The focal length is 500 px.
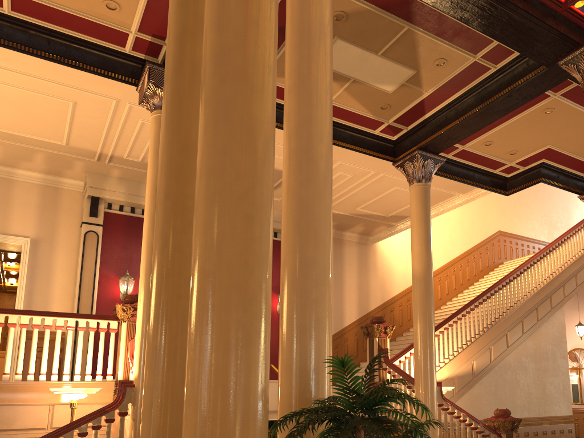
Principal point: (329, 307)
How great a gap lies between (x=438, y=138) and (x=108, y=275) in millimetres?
6947

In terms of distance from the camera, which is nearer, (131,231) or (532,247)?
(131,231)

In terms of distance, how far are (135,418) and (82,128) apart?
5.44m

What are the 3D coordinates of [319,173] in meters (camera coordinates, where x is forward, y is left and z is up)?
(3.33, 0.09, 0.90)

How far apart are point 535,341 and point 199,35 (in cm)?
1047

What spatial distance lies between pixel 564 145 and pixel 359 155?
3648mm

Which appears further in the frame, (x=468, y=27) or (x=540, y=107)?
(x=540, y=107)

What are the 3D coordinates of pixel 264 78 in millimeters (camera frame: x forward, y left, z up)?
(2234, 312, 1029)

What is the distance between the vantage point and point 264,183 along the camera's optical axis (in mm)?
2166

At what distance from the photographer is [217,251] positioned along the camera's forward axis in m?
2.03

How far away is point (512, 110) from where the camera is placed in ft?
23.4

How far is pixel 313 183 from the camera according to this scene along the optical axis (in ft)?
10.8

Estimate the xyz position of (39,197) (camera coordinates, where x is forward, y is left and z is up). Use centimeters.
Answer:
(992, 587, 220)

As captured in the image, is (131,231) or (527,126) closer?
(527,126)

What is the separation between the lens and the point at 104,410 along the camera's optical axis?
5413 mm

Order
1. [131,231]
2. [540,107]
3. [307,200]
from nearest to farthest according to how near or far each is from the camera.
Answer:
[307,200] < [540,107] < [131,231]

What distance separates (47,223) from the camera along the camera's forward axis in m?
9.92

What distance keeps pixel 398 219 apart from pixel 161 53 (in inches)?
300

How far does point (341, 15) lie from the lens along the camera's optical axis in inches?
226

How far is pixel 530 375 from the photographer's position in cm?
1125

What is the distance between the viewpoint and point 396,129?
8208mm

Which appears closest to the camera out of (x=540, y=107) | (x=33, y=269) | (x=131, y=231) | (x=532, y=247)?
(x=540, y=107)

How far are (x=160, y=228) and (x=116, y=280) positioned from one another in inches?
322
